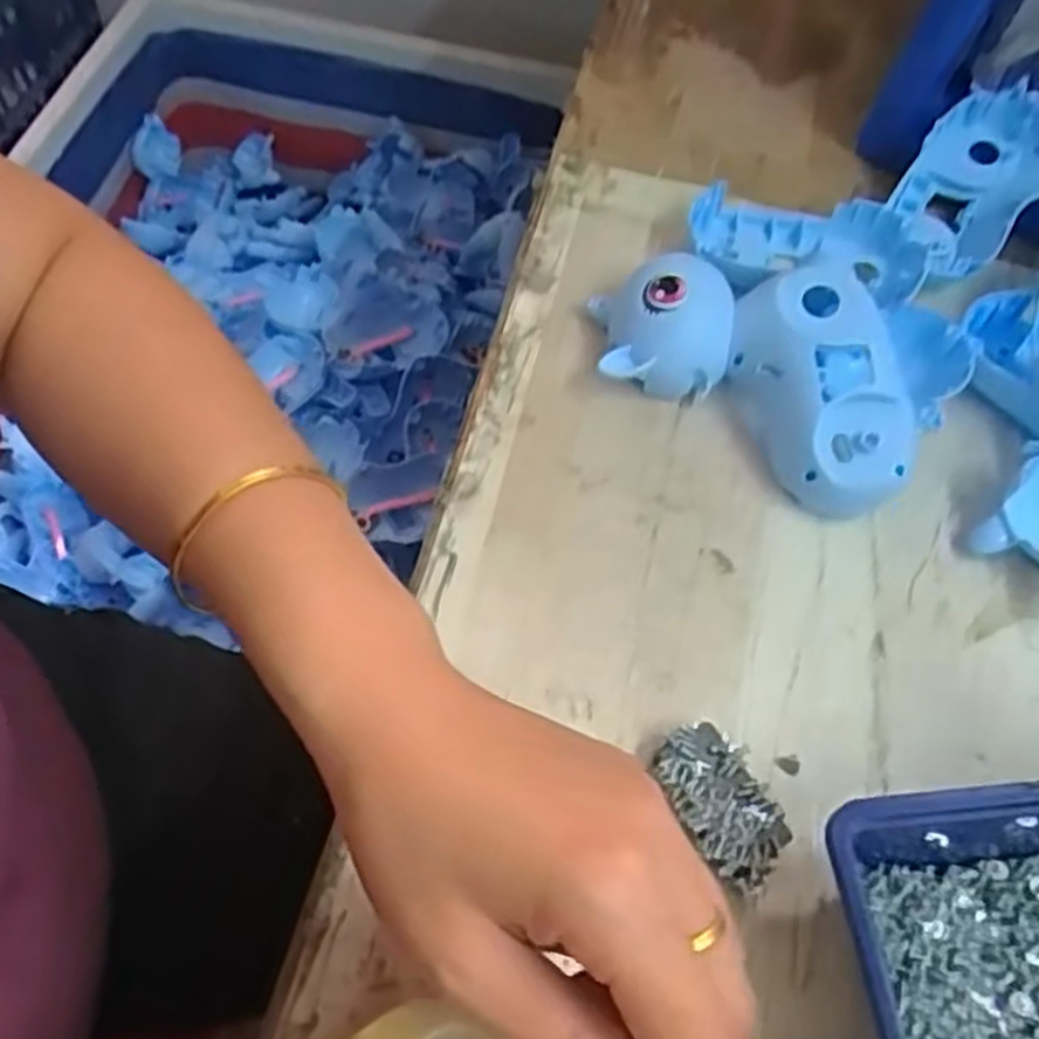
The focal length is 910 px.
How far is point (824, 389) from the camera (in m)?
0.387
